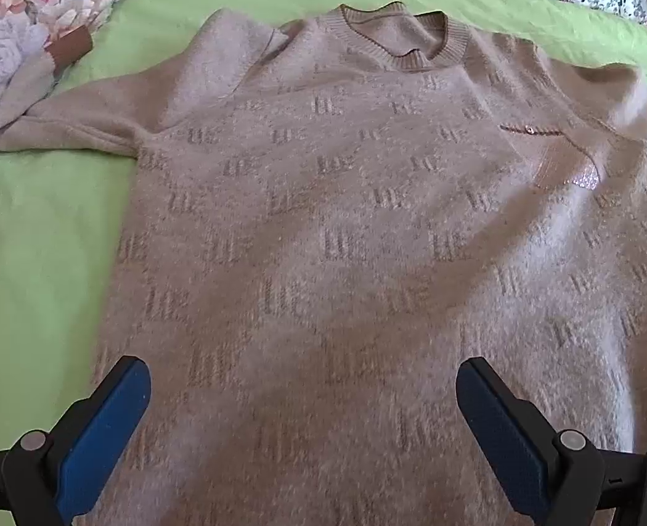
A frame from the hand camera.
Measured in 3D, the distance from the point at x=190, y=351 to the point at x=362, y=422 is 0.09 m.
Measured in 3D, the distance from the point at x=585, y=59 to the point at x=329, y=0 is 0.36 m.
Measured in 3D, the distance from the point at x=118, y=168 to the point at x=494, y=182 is 0.28 m.
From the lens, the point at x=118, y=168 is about 0.26 m away.
